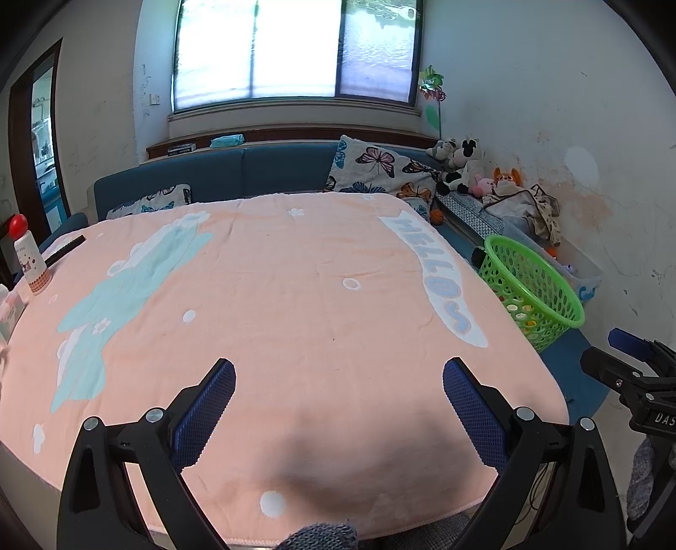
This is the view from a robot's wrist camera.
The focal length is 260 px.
The surface at (388, 335) and the surface at (417, 169): which is further from the camera?
[A] the surface at (388, 335)
[B] the surface at (417, 169)

[B]

Give an estimate of the distance between the surface at (417, 169) and the surface at (388, 335).
[A] 0.78 meters
[B] 1.26 meters
[C] 2.06 meters

[B]

How far off is the surface at (448, 154) from whoever took this picture?
[A] 2.57 meters
[B] 5.12 meters
[C] 0.64 meters
[D] 1.29 meters

[D]

What's the length of the vector from the surface at (448, 154) to the surface at (429, 146)?
[A] 0.56 meters
[B] 0.34 meters

[B]

the depth at the surface at (300, 304)?
[A] 0.48 meters
[B] 0.33 meters

[B]

Of the two, the surface at (457, 186) and the surface at (465, 493), which one is farther back?
[A] the surface at (457, 186)
[B] the surface at (465, 493)

[A]

For this image, determine the depth of the surface at (429, 146).
[A] 0.95 meters
[B] 0.58 meters
[C] 1.55 meters

[C]

